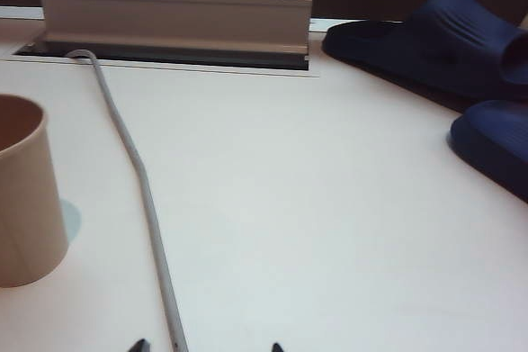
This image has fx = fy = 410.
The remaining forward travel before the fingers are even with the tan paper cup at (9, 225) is 0.107 m.
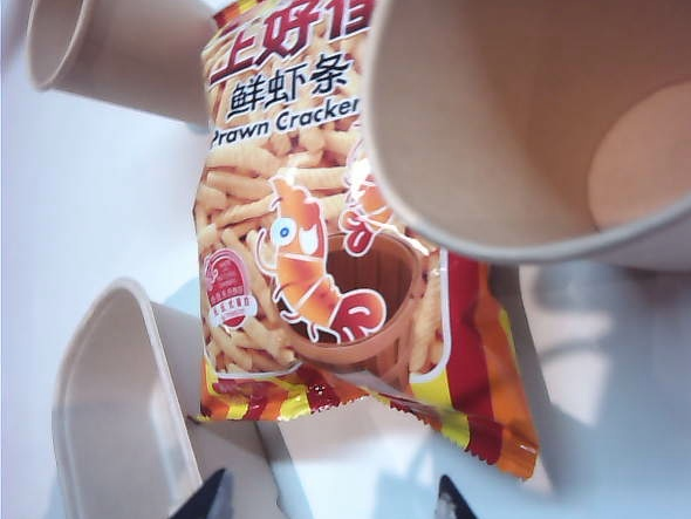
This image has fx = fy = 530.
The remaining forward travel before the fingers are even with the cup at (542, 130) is 0.079 m.
